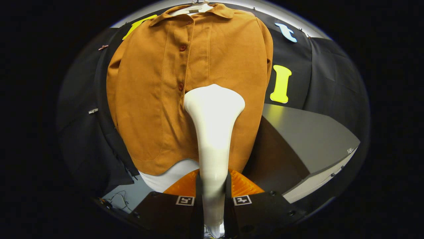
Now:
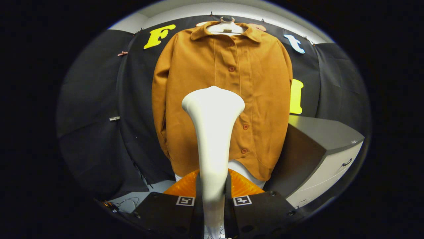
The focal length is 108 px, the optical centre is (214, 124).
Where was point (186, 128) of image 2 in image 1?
[136, 121]
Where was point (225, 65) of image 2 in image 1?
[176, 45]
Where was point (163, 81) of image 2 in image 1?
[116, 72]
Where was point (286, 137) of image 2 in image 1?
[258, 135]
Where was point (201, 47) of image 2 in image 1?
[157, 32]
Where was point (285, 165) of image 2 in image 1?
[254, 169]
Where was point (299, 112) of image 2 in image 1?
[285, 101]
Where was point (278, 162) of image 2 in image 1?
[247, 162]
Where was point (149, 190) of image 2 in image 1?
[134, 182]
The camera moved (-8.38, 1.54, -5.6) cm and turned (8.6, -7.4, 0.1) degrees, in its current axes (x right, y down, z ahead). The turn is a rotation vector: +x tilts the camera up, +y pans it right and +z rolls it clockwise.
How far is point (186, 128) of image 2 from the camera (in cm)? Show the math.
In image 1: (136, 121)
Lens distortion: too large to triangulate
Depth by eye ≈ 28.4 cm
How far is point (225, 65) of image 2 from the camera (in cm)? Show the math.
In image 1: (176, 45)
Lens distortion: too large to triangulate
Depth by eye ≈ 24.3 cm
